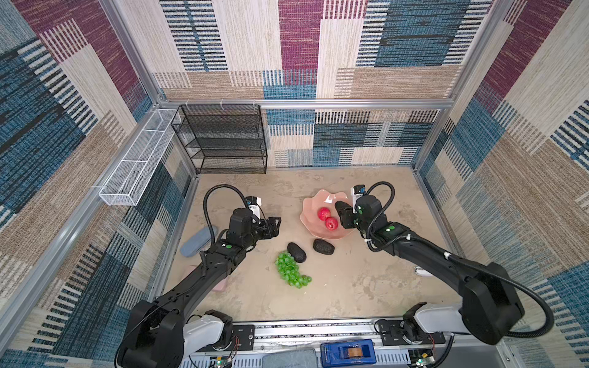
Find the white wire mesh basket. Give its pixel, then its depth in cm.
(125, 184), 72.0 cm
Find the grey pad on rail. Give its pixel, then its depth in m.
(300, 358), 0.687 m
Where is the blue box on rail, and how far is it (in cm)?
(355, 352), 66.8 cm
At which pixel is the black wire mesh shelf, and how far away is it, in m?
(213, 137), 1.117 m
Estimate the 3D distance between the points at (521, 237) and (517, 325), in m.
0.368
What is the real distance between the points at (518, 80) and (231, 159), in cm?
114.2
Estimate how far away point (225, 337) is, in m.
0.660
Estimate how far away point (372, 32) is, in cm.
78.3
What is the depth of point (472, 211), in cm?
88.8
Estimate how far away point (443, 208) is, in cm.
107.1
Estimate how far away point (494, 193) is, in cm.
78.1
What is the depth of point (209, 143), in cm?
113.8
